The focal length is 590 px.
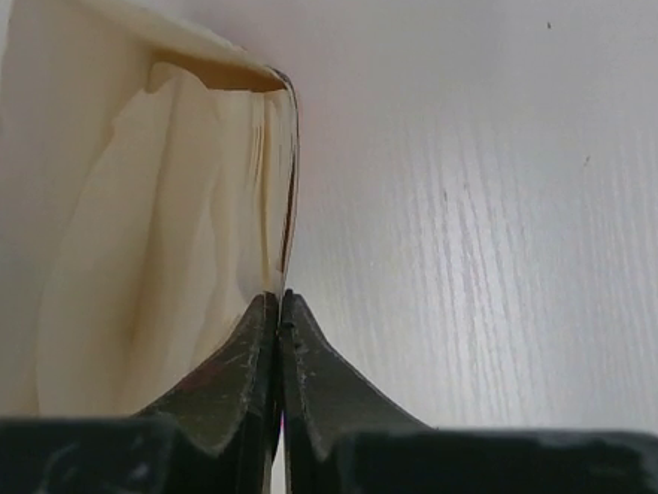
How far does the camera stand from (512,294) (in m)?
0.25

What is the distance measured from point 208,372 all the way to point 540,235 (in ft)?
0.63

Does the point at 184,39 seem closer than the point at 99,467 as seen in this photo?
No

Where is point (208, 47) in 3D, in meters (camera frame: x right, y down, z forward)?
(-0.047, -0.078, 0.222)

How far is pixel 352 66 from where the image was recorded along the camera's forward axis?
23.2 cm

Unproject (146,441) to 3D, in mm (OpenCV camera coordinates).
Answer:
(-10, 11, 33)

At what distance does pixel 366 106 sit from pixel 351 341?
0.10m

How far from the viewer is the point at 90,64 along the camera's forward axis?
8.71 inches

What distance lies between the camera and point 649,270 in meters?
0.25

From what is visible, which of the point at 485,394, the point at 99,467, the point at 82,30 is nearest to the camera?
the point at 99,467

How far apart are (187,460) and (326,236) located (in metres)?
0.21

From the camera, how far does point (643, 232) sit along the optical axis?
25.0 cm

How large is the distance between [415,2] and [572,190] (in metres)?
0.10

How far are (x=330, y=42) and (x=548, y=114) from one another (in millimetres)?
92

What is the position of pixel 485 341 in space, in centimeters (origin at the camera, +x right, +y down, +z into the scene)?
(6.7, 4.0, 25.8)

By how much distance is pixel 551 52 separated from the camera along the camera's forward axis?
234mm

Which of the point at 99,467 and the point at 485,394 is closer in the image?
the point at 99,467

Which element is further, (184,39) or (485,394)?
(485,394)

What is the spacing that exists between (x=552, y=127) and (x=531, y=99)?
1.4 centimetres

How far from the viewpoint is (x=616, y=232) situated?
25.0 cm

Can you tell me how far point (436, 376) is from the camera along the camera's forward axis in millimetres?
260

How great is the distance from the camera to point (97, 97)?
22.2 centimetres

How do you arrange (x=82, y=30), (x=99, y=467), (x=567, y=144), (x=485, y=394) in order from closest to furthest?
1. (x=99, y=467)
2. (x=82, y=30)
3. (x=567, y=144)
4. (x=485, y=394)
